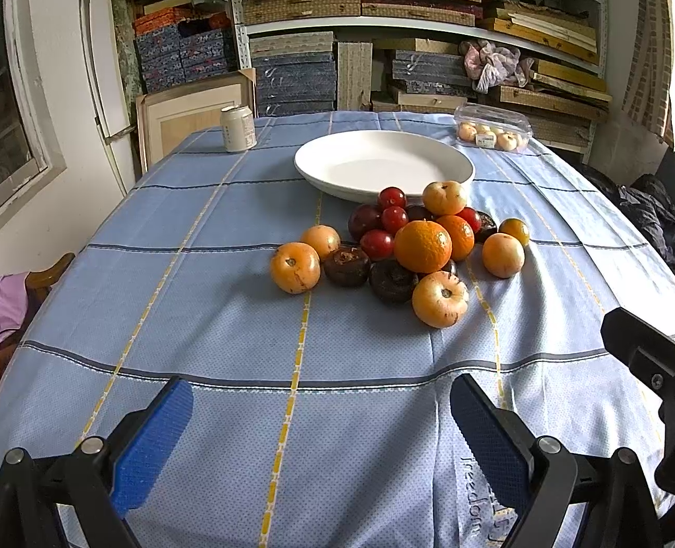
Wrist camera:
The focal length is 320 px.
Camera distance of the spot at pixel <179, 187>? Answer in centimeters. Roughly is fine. approx. 46 cm
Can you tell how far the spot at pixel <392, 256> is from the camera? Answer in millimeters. approx. 292 mm
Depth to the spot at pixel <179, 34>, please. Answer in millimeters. approx. 1155 mm
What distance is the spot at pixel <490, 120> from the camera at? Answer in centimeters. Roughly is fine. approx. 60 cm
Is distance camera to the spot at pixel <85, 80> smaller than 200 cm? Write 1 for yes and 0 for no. 1
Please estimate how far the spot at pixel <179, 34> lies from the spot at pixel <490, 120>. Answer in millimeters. approx. 1552 mm
